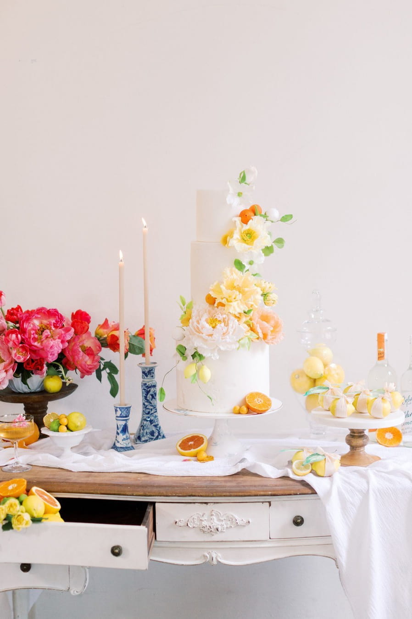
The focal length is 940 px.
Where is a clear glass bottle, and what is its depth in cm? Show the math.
Position in the image: (381, 366)
Edges: (380, 388), (383, 333)
Span in pixels = sqrt((383 - 380)^2 + (388 - 333)^2) = 55 px
Actual span: about 13.6 cm
Distance from the camera = focal length * actual span / span in pixels = 940 * 13.6 / 55 = 232.4 cm
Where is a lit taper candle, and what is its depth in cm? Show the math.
Position in the image: (145, 291)
Edges: (141, 217), (147, 364)
Span in pixels = sqrt((147 - 141)^2 + (364 - 217)^2) = 147 px
Actual span: about 36.1 cm
Distance from the camera = focal length * actual span / span in pixels = 940 * 36.1 / 147 = 230.8 cm
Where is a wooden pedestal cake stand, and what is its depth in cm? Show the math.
Position in the image: (358, 432)
Edges: (310, 413), (399, 424)
Span in pixels = sqrt((399 - 310)^2 + (424 - 413)^2) = 90 px
Actual span: about 20.5 cm
Distance from the camera = focal length * actual span / span in pixels = 940 * 20.5 / 90 = 214.1 cm
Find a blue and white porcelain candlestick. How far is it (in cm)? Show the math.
Position in the image: (148, 407)
Edges: (148, 442), (150, 363)
Span in pixels = sqrt((150 - 148)^2 + (442 - 363)^2) = 79 px
Actual span: about 19.6 cm
Distance from the camera = focal length * actual span / span in pixels = 940 * 19.6 / 79 = 233.2 cm
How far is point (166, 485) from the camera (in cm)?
205.9
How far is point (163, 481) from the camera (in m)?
2.078
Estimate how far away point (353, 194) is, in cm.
250.7
